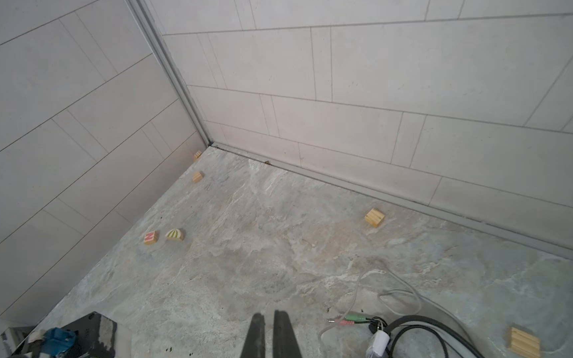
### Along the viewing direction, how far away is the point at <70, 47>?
The distance from the camera to the point at <70, 47> is 49.8 cm.

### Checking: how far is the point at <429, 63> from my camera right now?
Seen from the camera, the point at <429, 63> lies at a depth of 37.1 cm.

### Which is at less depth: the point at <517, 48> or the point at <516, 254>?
When the point at <517, 48> and the point at <516, 254> are compared by distance to the camera, the closer is the point at <517, 48>.

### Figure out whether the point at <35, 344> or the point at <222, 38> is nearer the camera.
Of the point at <35, 344> and the point at <222, 38>, the one nearer the lens is the point at <35, 344>.

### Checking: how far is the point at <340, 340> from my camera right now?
The picture puts the point at <340, 340> at a depth of 37.9 cm.

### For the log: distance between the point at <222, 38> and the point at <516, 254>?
The Euclidean distance from the point at <222, 38> to the point at <516, 254> measures 72.0 cm.

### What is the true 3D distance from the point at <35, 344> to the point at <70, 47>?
The direct distance between the point at <35, 344> and the point at <70, 47> works out to 61.9 cm.

